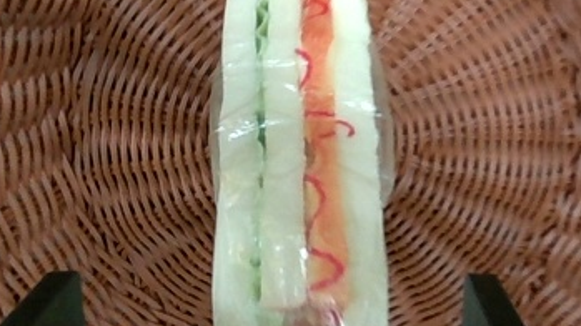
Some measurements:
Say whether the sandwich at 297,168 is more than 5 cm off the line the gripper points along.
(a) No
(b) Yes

(a) No

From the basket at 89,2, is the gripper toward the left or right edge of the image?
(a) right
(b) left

(a) right

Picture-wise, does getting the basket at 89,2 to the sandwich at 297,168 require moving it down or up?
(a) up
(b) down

(b) down

